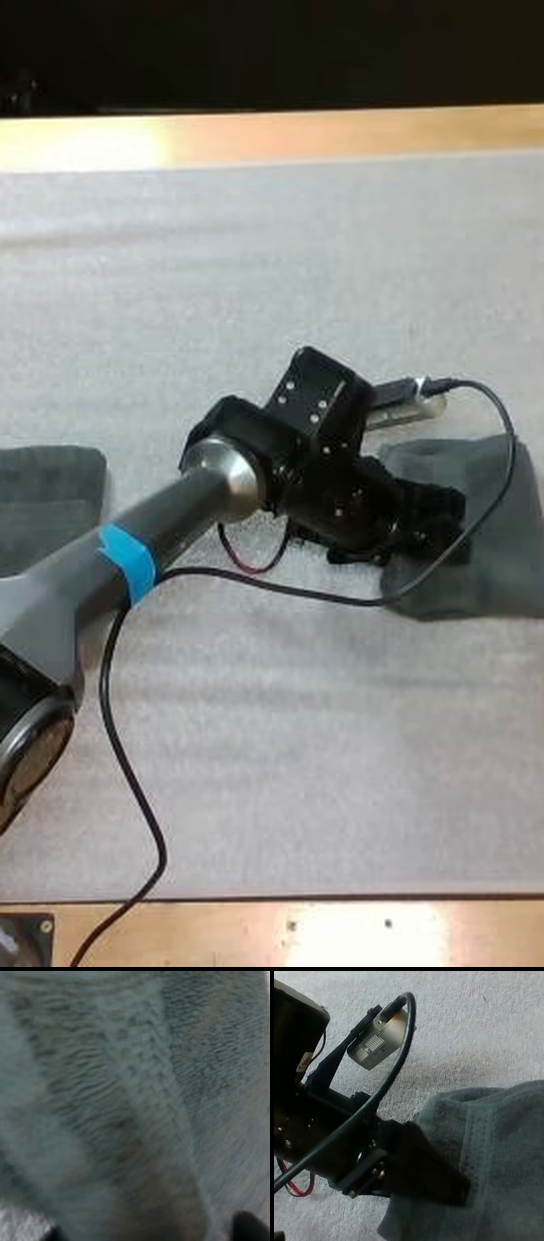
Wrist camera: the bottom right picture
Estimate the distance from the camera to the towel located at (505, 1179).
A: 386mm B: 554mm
A
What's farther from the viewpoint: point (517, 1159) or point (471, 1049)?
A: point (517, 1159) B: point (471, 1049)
B
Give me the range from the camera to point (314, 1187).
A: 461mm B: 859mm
A
